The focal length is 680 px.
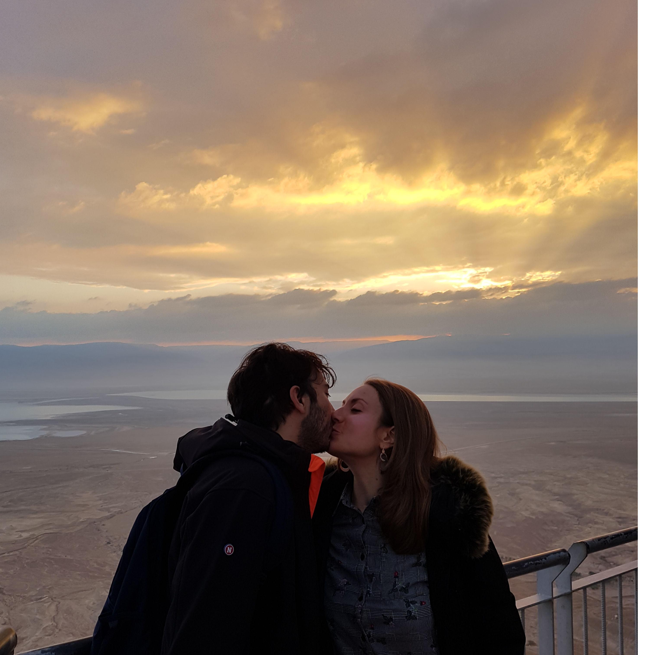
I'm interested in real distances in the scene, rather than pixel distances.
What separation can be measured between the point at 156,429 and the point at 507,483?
84.2ft

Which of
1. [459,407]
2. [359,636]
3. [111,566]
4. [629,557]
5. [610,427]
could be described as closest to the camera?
[359,636]

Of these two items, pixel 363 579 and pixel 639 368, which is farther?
pixel 639 368

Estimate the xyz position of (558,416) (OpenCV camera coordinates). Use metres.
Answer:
(19.25, 7.45, 57.29)

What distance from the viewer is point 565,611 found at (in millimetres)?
2300

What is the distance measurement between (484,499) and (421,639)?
386 mm

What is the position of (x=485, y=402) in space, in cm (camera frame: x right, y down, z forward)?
(1383, 661, 5996)

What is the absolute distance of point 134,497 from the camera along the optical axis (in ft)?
154

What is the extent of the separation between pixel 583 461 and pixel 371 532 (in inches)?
2221

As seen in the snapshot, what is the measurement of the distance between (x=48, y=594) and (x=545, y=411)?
43275 mm

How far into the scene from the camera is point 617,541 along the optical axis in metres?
2.52

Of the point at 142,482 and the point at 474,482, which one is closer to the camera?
the point at 474,482

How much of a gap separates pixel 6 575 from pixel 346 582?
44122mm

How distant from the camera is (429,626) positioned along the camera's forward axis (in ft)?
5.51

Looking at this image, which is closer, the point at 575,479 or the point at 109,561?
the point at 109,561

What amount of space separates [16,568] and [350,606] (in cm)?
4430

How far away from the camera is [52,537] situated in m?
43.1

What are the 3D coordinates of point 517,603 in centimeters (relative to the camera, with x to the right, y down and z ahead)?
(61, 88, 215)

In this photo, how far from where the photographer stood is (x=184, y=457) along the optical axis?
159 centimetres

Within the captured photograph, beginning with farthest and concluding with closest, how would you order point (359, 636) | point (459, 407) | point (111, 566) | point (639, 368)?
point (459, 407), point (111, 566), point (639, 368), point (359, 636)

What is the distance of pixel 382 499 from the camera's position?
1749mm

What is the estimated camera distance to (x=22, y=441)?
47.5 m

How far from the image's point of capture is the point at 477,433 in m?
60.2
